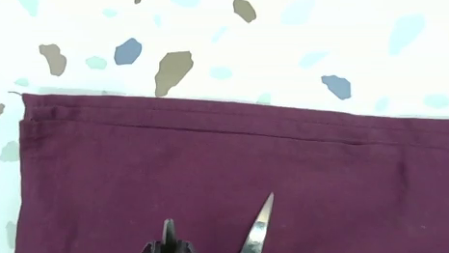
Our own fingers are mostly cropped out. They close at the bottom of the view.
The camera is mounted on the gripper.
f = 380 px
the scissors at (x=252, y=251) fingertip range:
2.1 inches
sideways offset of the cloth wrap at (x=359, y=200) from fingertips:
right 3.4 inches
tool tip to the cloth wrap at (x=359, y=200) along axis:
1.2 inches
